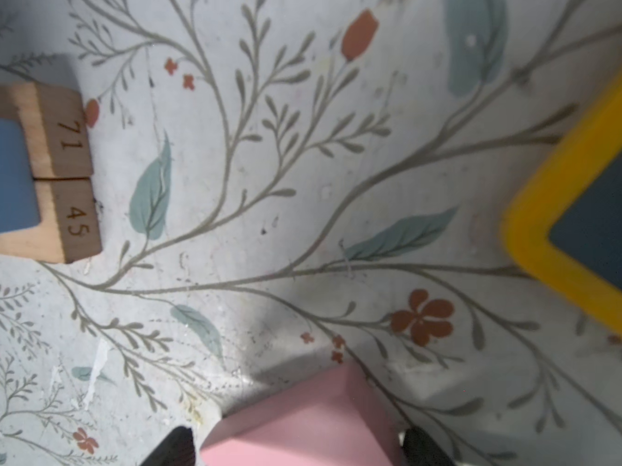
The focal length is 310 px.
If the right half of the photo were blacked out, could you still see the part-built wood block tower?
Yes
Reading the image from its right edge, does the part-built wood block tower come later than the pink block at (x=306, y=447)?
Yes
